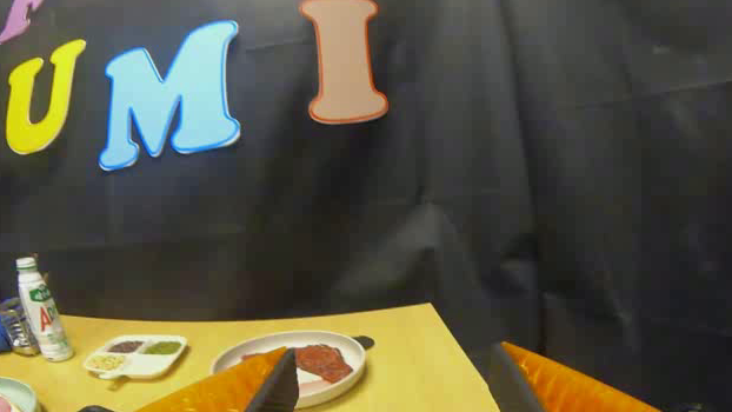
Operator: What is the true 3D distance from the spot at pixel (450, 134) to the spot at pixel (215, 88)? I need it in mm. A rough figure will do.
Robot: 426 millimeters.
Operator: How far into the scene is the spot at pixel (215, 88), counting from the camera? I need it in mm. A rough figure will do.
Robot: 627 millimeters.
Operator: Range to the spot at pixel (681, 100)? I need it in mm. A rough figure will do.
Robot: 472 millimeters.
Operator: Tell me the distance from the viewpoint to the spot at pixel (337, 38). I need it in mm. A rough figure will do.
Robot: 627 millimeters.
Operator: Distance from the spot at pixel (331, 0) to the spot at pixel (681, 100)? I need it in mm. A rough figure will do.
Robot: 670 millimeters.
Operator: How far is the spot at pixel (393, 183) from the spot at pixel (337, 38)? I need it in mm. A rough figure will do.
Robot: 315 millimeters.
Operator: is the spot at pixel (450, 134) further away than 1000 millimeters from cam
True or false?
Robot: False.
